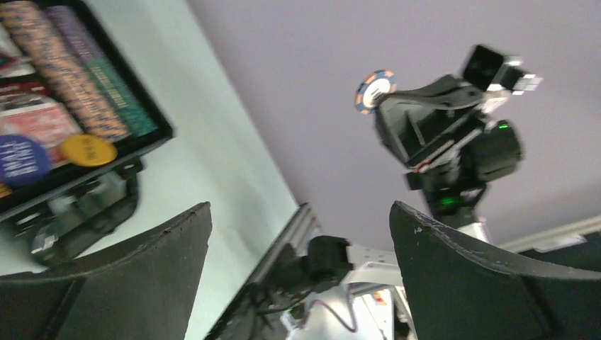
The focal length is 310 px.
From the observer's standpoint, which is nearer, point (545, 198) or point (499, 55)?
point (499, 55)

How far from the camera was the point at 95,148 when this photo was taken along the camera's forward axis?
332mm

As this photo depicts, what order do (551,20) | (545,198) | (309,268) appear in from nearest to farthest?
(309,268) < (551,20) < (545,198)

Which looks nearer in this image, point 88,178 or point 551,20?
point 88,178

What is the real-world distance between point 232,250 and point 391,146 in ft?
1.139

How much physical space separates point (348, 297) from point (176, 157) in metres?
0.596

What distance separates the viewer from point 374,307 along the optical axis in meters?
0.997

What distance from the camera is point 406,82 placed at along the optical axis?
72.8 cm

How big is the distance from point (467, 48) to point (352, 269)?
1.796 feet

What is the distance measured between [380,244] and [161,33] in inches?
29.52

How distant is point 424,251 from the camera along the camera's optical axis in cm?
10.7

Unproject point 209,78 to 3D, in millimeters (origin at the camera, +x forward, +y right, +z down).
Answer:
(701, -215, -212)

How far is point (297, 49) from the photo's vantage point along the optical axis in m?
0.768

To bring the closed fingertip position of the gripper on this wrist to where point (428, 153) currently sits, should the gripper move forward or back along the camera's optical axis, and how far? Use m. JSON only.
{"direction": "forward", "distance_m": 0.153}

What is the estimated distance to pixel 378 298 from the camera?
1056 millimetres

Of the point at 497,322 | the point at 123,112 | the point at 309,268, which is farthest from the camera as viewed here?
the point at 309,268

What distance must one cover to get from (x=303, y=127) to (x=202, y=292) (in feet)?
1.672

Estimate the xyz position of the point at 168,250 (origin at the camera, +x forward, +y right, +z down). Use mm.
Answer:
(100, -44, 26)

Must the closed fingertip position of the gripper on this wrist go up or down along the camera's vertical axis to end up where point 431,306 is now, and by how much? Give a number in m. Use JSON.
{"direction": "down", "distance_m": 0.027}

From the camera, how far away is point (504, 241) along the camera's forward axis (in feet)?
2.576

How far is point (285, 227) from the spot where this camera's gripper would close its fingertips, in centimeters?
59.9

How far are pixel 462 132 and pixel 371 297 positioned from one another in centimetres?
84.0

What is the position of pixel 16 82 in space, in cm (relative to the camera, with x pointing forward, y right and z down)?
(30.5, -28.9, -8.9)

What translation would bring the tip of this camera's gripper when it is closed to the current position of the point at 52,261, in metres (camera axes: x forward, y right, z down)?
(0.124, -0.225, 0.063)

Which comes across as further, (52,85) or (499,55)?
(52,85)

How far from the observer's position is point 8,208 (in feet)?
0.776

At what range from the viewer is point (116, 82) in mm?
391
